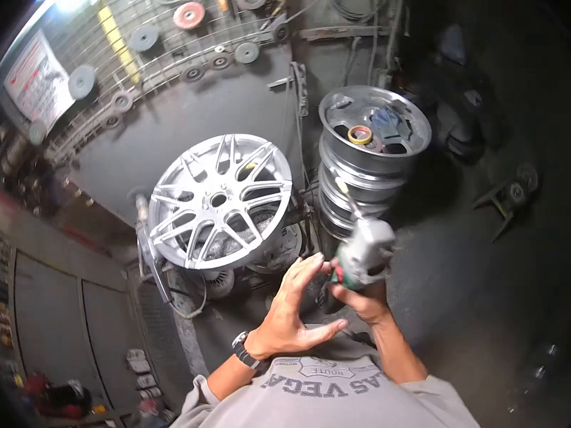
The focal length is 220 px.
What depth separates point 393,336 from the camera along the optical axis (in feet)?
1.011

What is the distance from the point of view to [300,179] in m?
1.453

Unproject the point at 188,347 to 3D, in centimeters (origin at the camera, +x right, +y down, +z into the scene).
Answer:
(-66.8, 90.6, 117.9)

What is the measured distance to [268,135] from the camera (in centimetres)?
108.4

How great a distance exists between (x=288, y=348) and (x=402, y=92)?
5.125 ft

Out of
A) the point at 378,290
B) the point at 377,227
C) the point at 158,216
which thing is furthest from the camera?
the point at 158,216

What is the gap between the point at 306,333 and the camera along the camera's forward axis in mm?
282

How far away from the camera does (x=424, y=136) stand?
2.461 ft

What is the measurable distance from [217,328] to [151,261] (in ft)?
2.625

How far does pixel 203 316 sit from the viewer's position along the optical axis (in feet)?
4.163

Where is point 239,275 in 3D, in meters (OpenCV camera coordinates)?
(-0.289, 0.380, 1.304)

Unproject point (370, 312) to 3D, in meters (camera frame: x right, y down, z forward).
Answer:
(0.137, 0.160, 0.310)

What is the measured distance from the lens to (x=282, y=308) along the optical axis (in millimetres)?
284

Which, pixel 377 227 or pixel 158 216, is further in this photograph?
pixel 158 216

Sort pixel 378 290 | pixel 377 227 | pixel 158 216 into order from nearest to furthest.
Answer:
pixel 377 227 → pixel 378 290 → pixel 158 216

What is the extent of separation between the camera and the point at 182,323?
124.4 centimetres

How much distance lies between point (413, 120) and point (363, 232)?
0.854 meters

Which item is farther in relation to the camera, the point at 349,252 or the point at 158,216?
the point at 158,216

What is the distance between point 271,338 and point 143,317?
1521 mm

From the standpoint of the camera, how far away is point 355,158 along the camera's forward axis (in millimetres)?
866

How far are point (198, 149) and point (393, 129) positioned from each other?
795mm

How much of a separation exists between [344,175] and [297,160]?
1.335 ft
